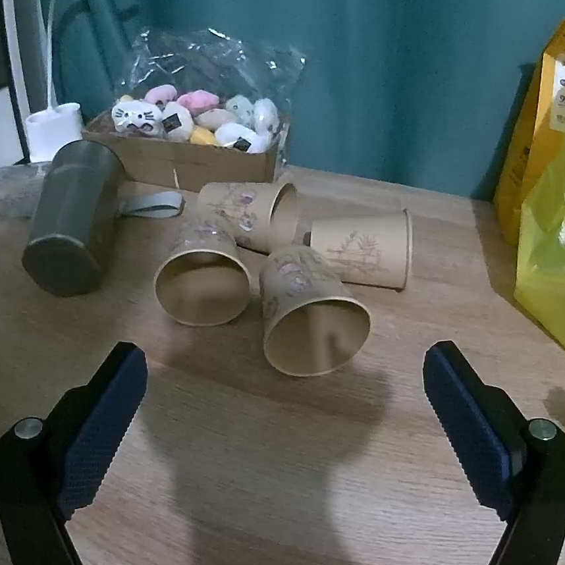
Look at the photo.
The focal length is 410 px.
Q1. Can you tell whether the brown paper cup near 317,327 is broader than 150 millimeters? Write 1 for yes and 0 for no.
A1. 0

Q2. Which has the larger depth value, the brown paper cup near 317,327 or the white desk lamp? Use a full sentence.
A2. Looking at the brown paper cup near 317,327 and the white desk lamp, the one further back is the white desk lamp.

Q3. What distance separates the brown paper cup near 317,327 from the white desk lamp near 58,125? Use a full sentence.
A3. The distance separating the brown paper cup near 317,327 and the white desk lamp near 58,125 is roughly 510 millimeters.

